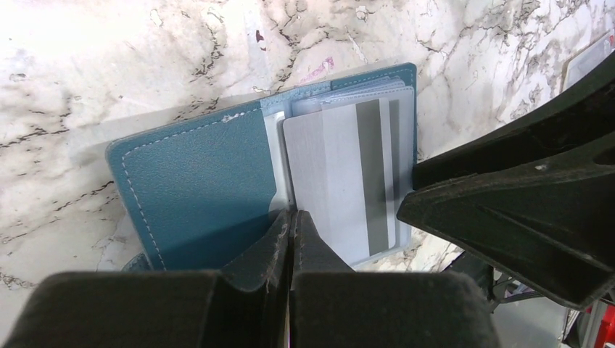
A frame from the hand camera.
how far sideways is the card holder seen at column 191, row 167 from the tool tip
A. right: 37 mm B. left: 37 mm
B
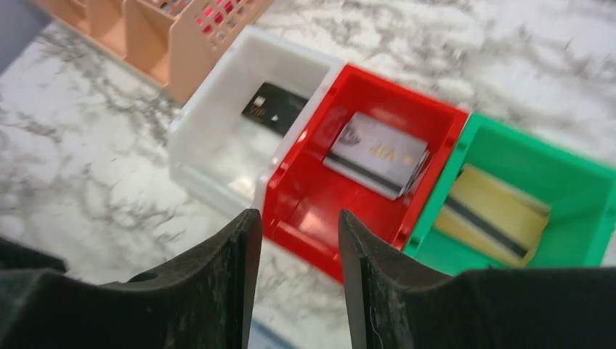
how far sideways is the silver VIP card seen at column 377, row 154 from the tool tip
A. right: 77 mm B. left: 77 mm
A
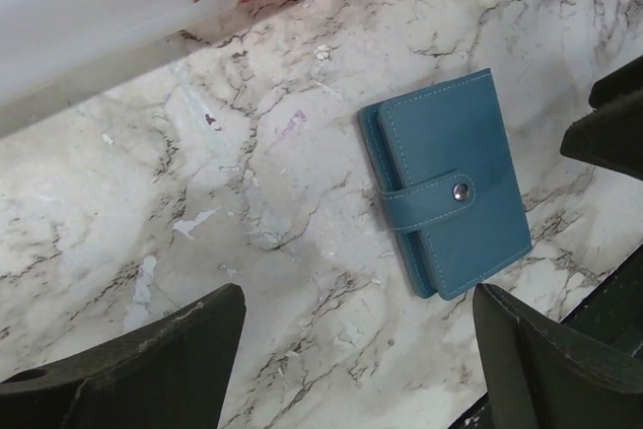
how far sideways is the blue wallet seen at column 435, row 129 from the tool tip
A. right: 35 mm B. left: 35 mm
A
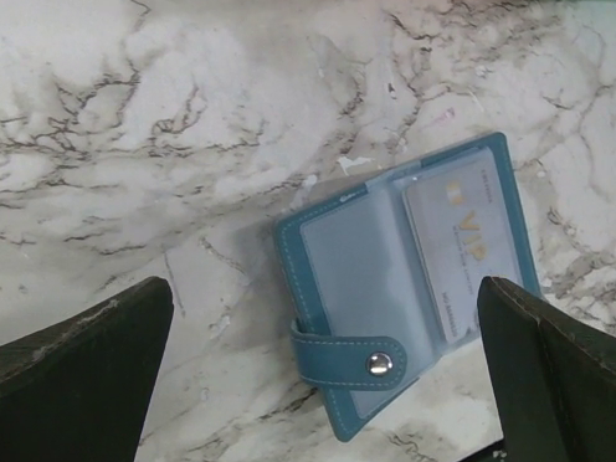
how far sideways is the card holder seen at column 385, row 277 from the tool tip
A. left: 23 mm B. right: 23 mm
B
